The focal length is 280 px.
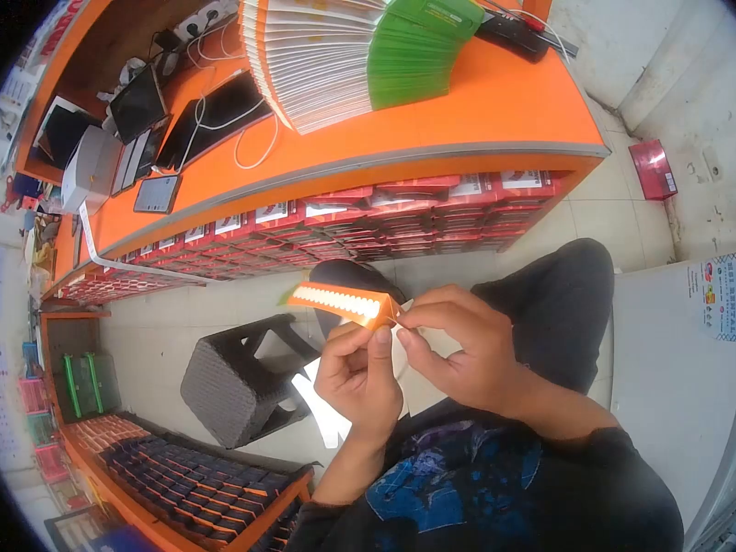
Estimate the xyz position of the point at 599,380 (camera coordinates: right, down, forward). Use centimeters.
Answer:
(93.0, 42.1, 79.8)

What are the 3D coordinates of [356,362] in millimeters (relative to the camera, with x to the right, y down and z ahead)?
(-13, 92, 293)

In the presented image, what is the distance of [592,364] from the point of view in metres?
0.392

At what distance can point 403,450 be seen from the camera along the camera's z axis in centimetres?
39.3

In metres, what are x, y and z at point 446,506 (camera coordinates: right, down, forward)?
(0.078, 0.246, 0.218)

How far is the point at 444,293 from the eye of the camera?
241mm

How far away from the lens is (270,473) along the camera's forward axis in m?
0.994

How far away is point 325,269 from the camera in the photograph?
66.5 cm

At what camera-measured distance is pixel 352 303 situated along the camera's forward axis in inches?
10.21

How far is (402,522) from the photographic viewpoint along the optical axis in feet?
0.719

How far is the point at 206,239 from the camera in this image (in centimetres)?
58.0

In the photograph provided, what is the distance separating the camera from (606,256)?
460mm
